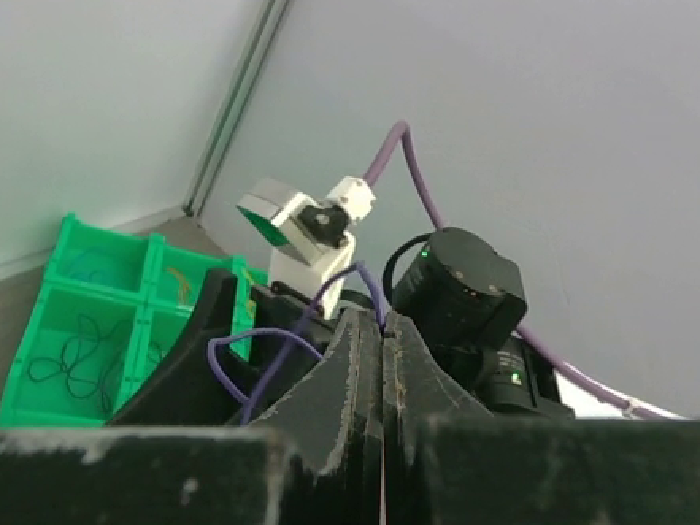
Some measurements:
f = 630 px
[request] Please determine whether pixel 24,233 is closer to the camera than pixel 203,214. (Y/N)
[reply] Y
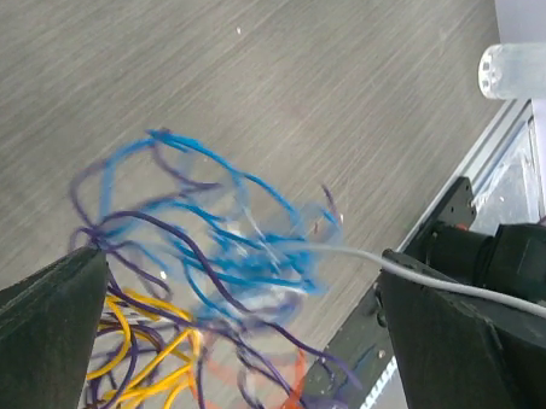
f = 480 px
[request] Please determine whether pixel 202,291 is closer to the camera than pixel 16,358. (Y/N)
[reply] N
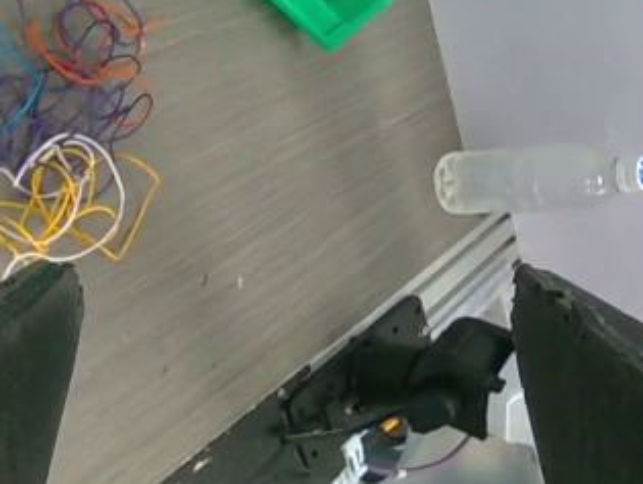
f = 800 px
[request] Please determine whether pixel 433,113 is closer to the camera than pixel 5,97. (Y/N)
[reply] N
